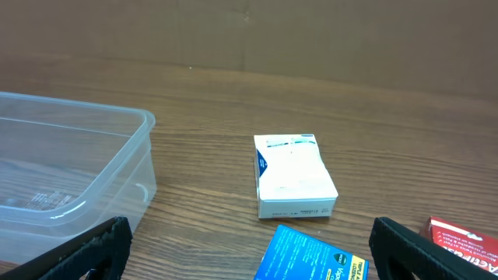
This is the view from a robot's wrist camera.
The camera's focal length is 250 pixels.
Would a 12 cm slot accommodate the white box @ <296, 190> widthwise?
(A) No
(B) Yes
Answer: (B)
